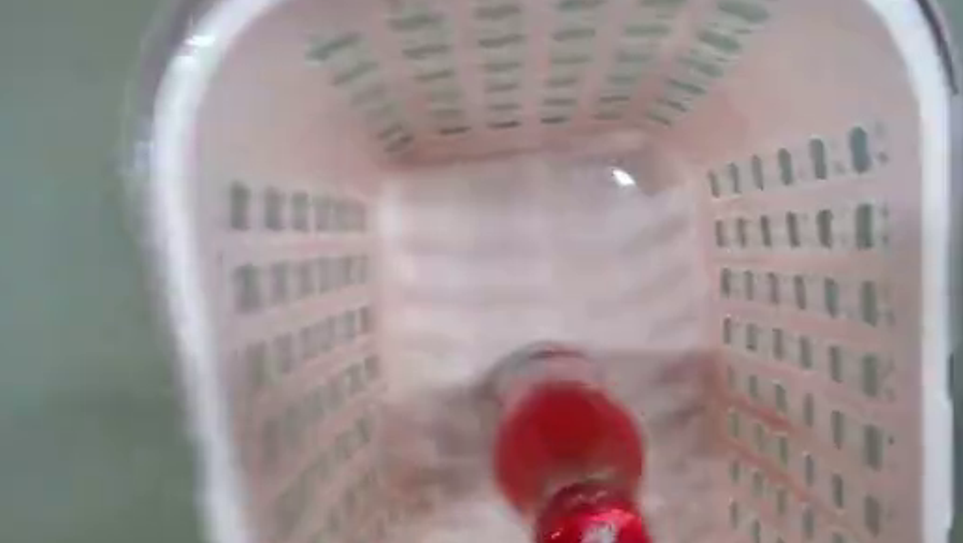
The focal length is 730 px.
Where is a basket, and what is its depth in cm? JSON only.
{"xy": [653, 141], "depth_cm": 33.6}
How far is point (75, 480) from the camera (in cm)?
34.4
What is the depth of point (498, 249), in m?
0.338
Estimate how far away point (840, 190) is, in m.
0.220
